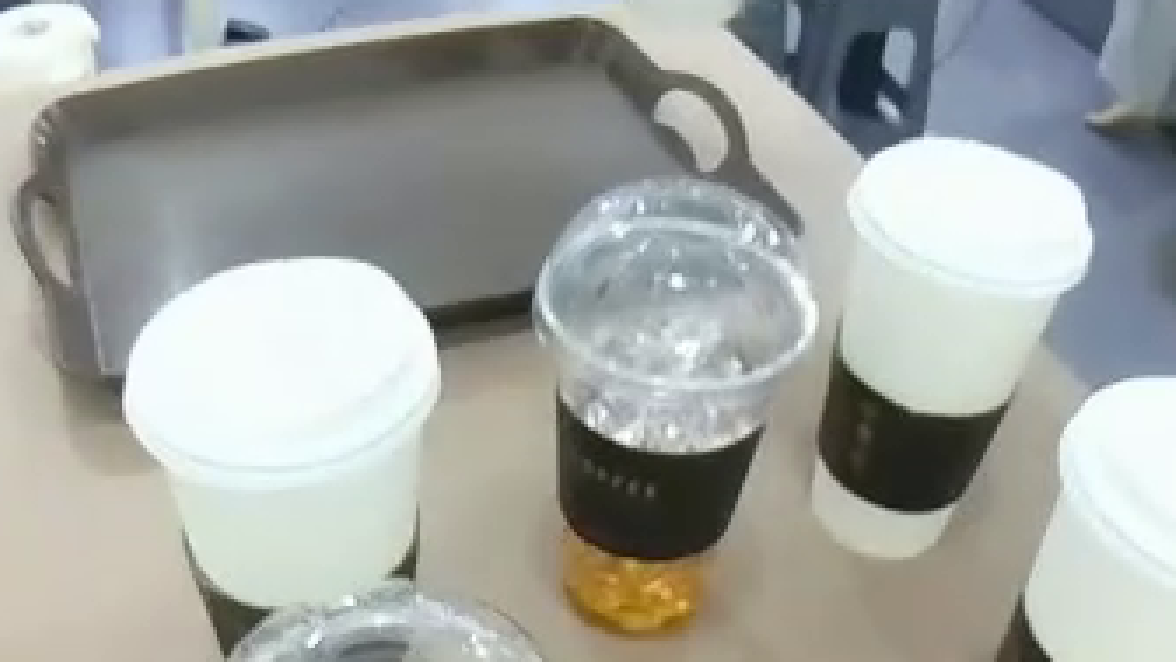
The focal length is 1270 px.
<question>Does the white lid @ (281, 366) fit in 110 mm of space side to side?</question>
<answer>yes</answer>
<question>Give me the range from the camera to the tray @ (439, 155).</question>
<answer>Close to 724 mm.</answer>
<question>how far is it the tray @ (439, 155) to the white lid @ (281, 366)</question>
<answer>The distance is about 425 mm.</answer>
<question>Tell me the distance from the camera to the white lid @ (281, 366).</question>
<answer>Close to 335 mm.</answer>
